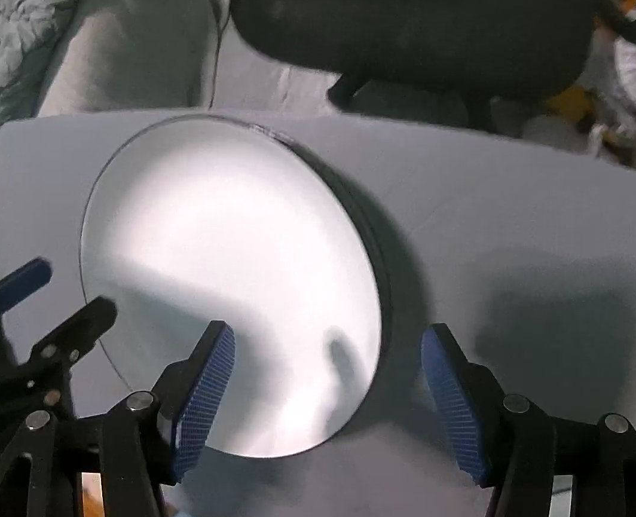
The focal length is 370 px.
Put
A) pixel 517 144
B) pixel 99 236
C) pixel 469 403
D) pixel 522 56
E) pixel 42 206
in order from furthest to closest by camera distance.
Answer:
pixel 522 56 > pixel 42 206 > pixel 99 236 > pixel 517 144 > pixel 469 403

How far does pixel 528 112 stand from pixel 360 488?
28.48 inches

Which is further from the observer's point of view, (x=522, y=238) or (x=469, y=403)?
(x=522, y=238)

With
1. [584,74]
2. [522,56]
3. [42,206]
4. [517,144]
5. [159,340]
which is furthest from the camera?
[584,74]

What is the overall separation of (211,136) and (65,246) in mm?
209

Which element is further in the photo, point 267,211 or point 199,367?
point 267,211

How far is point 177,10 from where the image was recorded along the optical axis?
0.69 m

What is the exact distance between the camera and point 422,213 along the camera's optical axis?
0.550 feet

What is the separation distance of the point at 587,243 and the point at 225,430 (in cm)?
20.9

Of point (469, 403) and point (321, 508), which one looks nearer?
point (469, 403)

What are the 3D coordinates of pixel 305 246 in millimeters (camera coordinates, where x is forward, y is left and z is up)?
(172, 6, 6)

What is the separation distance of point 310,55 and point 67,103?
0.53 m

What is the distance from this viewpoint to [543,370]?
0.16 m

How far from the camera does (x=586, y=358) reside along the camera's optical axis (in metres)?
0.15

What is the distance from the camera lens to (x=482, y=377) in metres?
0.09

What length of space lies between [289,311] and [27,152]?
30.2 cm

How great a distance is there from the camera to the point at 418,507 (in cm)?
20.8

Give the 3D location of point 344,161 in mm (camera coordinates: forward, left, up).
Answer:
(174, -13, 47)

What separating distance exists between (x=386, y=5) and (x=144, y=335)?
0.39m

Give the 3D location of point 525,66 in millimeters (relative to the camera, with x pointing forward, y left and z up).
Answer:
(306, -220, 202)

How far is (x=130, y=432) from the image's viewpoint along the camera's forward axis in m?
0.07

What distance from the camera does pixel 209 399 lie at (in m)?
0.10

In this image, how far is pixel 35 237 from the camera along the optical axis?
0.28 m
